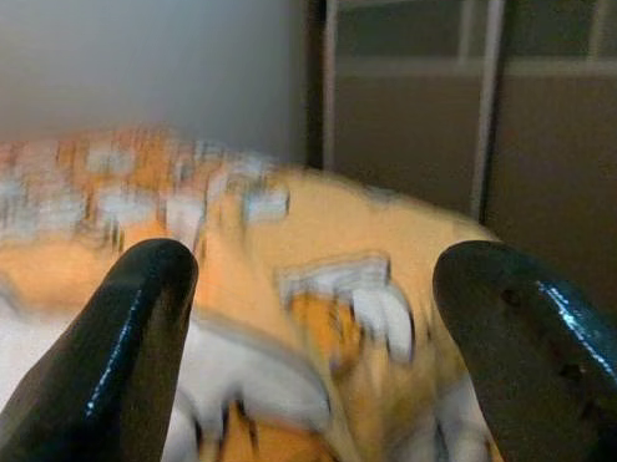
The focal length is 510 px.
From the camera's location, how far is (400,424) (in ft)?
1.887

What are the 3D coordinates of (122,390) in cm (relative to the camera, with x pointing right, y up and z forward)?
(-2.3, -2.0, 6.2)

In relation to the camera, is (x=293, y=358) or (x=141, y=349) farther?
(x=293, y=358)

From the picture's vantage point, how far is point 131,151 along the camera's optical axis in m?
1.335

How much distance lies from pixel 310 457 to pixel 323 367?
0.079 m

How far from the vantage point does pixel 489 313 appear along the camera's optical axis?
3.45 inches

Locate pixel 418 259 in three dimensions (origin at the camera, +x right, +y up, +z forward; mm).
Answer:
(147, -39, 702)

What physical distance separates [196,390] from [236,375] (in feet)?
0.123

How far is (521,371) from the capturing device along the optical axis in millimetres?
79

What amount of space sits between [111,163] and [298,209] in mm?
617

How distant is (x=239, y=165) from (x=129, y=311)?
110.7 centimetres

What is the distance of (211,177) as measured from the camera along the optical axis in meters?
1.056

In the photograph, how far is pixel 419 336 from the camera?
61.0cm

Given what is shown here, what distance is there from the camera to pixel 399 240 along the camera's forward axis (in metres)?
0.745

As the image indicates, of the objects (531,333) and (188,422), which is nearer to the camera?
(531,333)

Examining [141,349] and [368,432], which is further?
[368,432]

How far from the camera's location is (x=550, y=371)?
0.072 m
